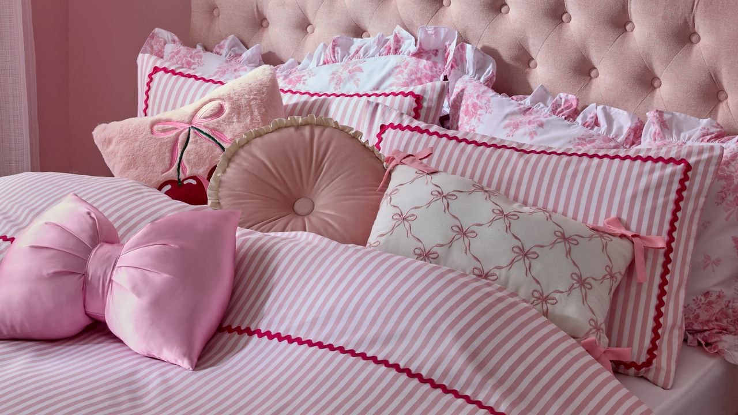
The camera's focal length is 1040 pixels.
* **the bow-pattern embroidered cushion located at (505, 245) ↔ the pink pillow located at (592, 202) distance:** 0.23 metres
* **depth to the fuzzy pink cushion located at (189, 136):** 2.35 metres
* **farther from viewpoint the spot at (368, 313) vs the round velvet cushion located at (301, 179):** the round velvet cushion located at (301, 179)
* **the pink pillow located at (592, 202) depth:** 1.97 metres
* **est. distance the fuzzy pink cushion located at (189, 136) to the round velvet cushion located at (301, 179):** 0.39 metres
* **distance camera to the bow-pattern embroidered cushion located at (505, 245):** 1.86 metres
